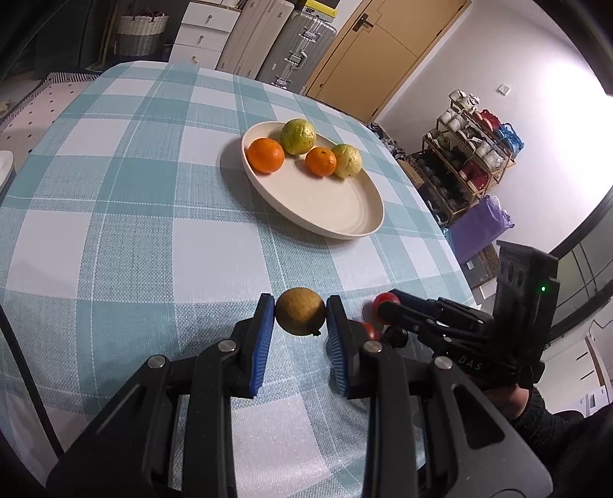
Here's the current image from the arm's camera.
How far is pixel (444, 271) from me, looking through this camera, in mm? Format: JSON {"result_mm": 398}
From this vantage point, how far off is pixel (225, 207), in mm? Format: JSON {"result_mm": 228}
Find the real distance, not the image one, between pixel (379, 315) and pixel (225, 207). Answer in mm. Format: JSON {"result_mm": 188}
